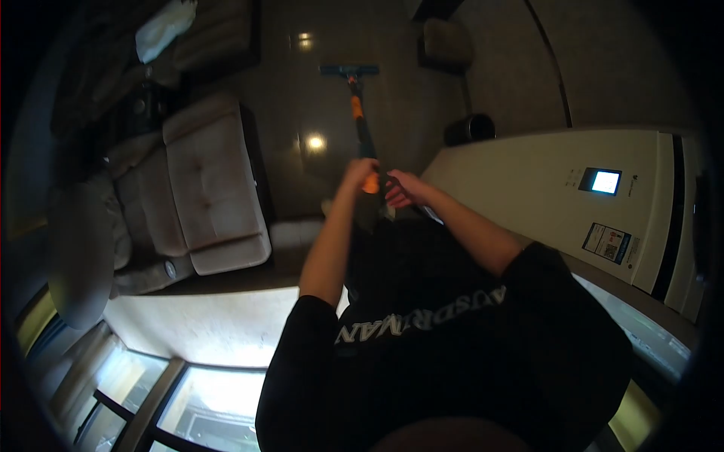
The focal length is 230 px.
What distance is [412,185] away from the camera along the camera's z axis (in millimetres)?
512

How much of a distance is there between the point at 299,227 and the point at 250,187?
0.333 meters

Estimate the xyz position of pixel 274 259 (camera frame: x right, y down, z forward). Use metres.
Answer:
(-0.442, 0.164, 1.192)

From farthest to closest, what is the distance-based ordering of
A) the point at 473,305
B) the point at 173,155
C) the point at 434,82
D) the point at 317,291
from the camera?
1. the point at 434,82
2. the point at 173,155
3. the point at 317,291
4. the point at 473,305

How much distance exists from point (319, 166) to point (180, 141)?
92.4 centimetres

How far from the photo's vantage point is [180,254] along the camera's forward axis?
3.262ft

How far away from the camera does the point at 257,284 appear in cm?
118.4

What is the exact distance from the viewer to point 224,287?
1.082 meters

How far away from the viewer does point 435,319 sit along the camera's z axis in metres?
0.265

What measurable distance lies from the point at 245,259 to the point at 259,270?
13.2 cm

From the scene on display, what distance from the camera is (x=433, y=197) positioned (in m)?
0.477

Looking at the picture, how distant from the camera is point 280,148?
1.350 meters

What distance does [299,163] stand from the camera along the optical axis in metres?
1.414

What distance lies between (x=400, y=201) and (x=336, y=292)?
0.301m

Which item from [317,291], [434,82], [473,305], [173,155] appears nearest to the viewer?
[473,305]

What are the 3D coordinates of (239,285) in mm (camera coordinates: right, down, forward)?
(-637, 306, 1117)

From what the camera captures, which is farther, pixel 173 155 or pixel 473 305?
pixel 173 155

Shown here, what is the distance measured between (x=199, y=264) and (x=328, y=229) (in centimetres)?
98.9

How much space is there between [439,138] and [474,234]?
121.7 cm

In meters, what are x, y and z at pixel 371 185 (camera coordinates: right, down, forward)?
(0.033, -0.099, 0.525)

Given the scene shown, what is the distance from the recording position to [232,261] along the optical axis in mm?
1042

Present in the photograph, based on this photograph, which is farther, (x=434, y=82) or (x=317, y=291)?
(x=434, y=82)
